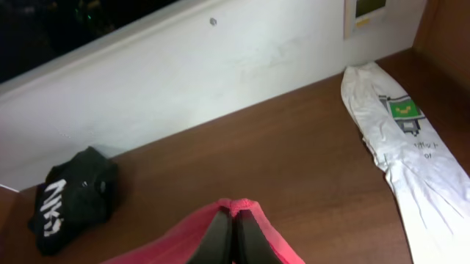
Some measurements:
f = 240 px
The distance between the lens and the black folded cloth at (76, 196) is 72.7 centimetres.
